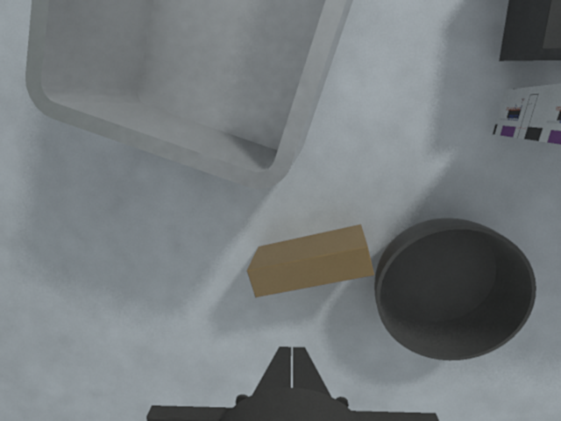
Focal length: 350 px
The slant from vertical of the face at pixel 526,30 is 0 deg.
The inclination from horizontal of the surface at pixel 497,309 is 75 deg.
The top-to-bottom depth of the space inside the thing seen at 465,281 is 1.4 in.
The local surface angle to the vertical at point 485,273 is 90 deg.
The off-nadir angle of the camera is 18 deg.
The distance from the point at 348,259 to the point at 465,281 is 4.3 in.
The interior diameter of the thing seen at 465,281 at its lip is 3.9 in.
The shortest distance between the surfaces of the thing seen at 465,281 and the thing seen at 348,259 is 0.2 in.
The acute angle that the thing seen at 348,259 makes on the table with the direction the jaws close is 15 deg.
